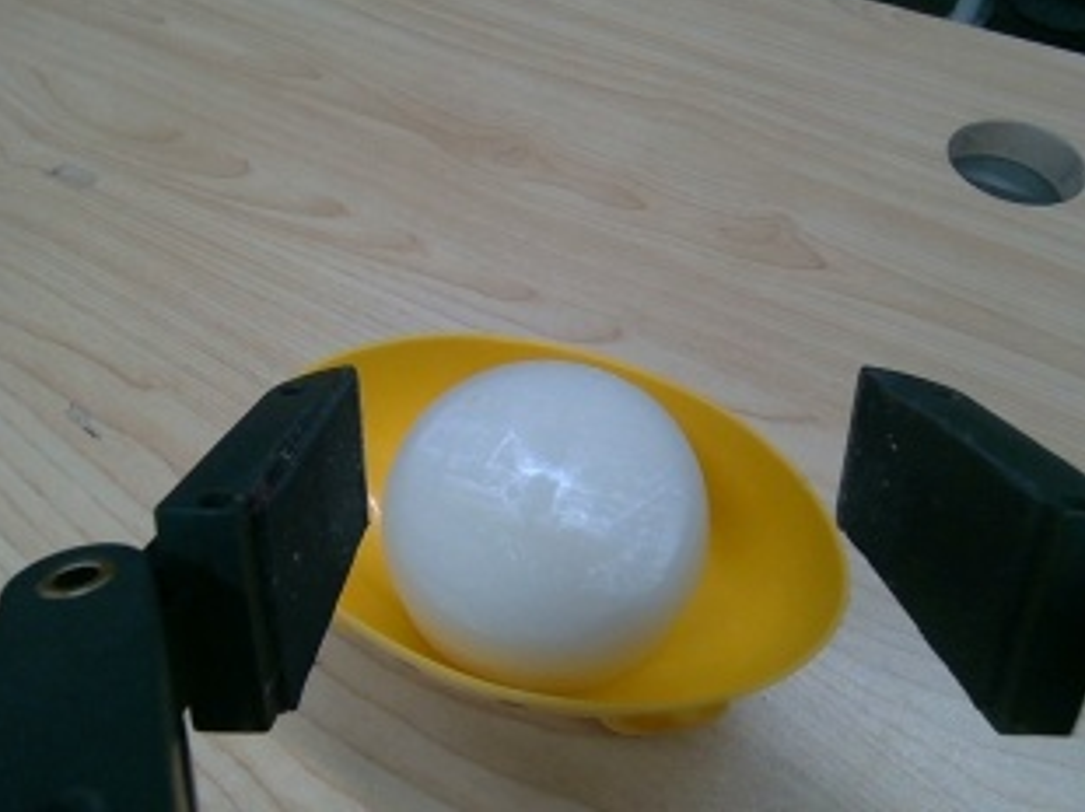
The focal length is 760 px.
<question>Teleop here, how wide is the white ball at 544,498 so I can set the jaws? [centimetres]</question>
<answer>6.4 centimetres</answer>
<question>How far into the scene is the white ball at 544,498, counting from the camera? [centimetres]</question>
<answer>14.5 centimetres</answer>
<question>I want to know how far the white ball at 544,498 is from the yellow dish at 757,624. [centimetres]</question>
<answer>5.1 centimetres</answer>
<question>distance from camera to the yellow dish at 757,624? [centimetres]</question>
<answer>15.2 centimetres</answer>
